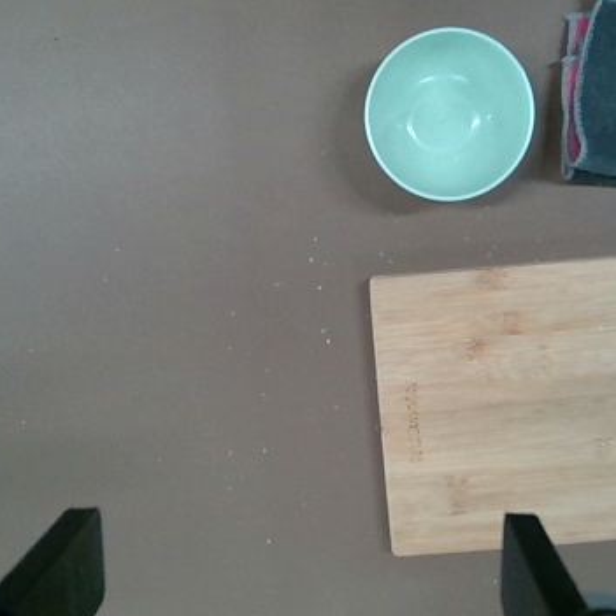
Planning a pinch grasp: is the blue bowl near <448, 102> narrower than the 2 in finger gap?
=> no
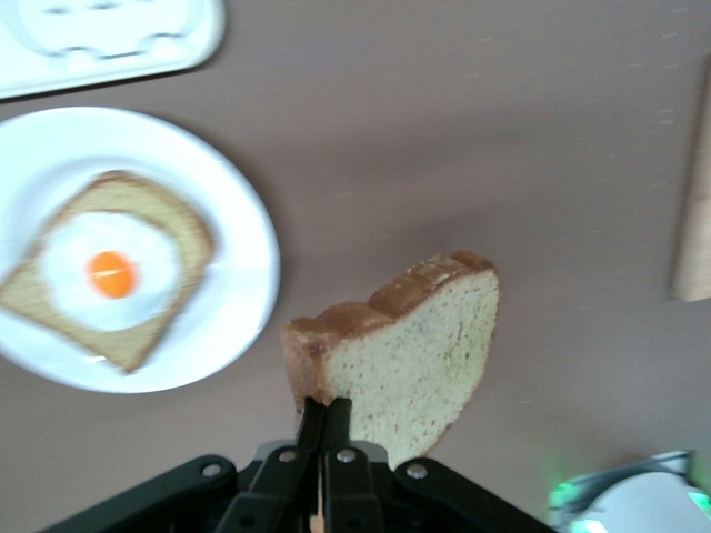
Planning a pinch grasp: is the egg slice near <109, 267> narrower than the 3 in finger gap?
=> no
